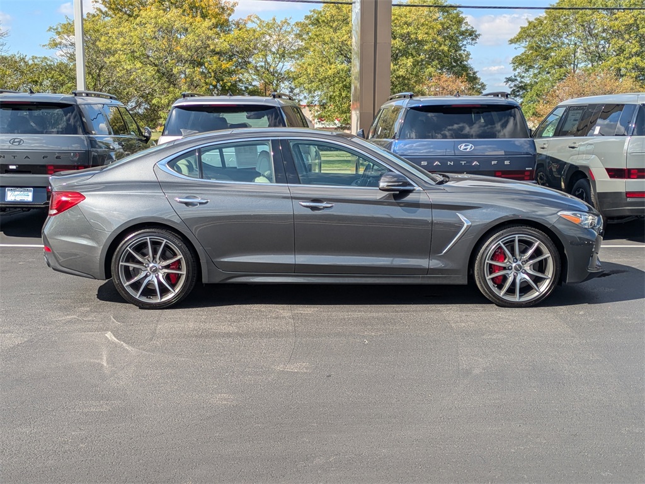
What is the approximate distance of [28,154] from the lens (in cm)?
922

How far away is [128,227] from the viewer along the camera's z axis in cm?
611

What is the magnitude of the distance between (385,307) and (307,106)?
141 feet

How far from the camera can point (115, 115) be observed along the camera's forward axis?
449 inches

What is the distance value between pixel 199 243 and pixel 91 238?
94 centimetres

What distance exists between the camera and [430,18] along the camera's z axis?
48.2m

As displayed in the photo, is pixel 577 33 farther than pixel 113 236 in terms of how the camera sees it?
Yes

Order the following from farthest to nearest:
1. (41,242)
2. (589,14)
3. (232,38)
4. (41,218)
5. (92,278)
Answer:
(589,14), (232,38), (41,218), (41,242), (92,278)

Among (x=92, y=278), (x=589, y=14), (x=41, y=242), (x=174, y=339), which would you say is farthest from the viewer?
(x=589, y=14)

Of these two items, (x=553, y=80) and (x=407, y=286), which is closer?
(x=407, y=286)

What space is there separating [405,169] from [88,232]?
280cm

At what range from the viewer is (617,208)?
9117 mm

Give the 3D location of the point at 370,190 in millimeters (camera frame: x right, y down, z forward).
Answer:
(416, -448, 6109)

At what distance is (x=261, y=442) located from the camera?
3738 millimetres

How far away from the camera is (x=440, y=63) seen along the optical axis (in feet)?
170

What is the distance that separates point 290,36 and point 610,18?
26326 millimetres

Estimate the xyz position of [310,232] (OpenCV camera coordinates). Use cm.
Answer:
(-11, -8, 606)

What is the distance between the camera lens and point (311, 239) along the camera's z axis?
6.07 meters

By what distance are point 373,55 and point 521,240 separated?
46.3 feet

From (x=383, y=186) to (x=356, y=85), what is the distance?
47.3 ft

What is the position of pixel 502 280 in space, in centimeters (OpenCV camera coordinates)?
(157, 33, 620)

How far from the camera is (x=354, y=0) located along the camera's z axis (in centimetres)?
2016

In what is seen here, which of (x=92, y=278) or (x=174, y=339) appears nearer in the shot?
(x=174, y=339)
